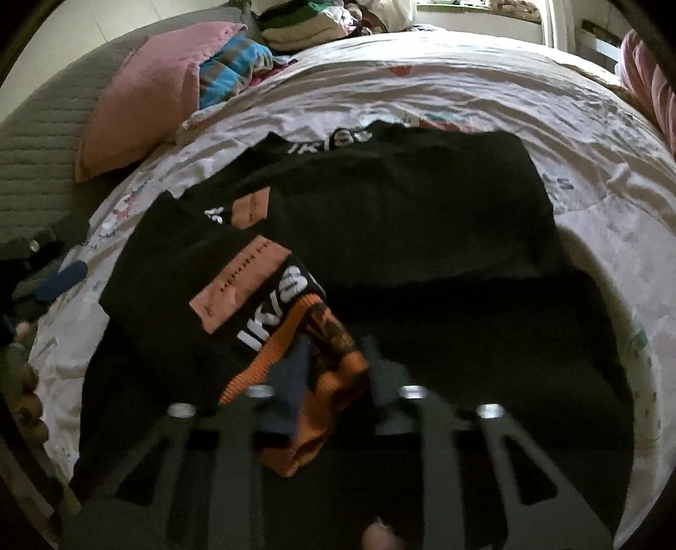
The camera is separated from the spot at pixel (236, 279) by 15.7 cm.
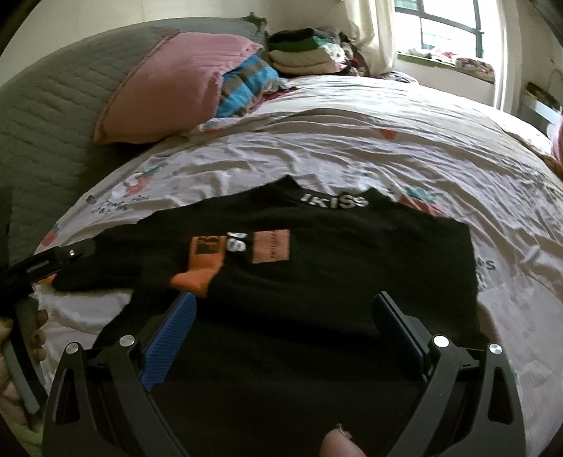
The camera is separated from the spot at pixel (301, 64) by 132.7 cm.
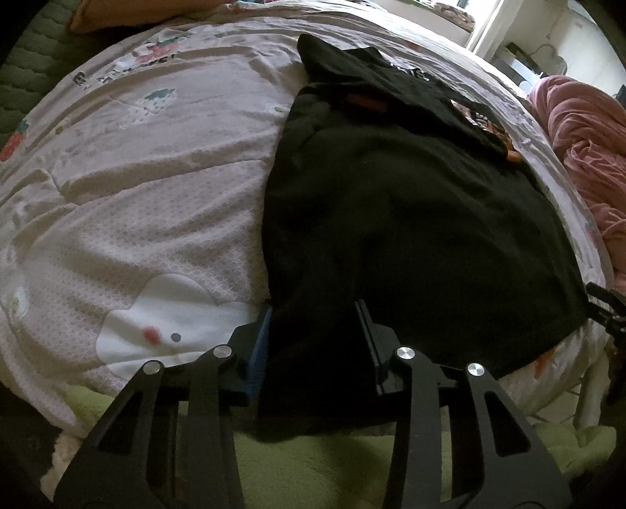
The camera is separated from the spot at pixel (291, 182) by 14.1 cm.
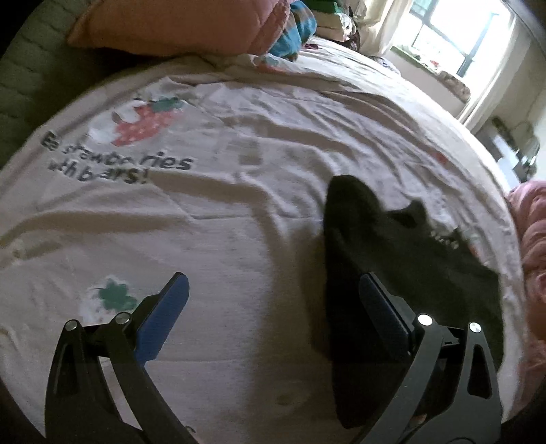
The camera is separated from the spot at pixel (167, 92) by 25.5 cm.
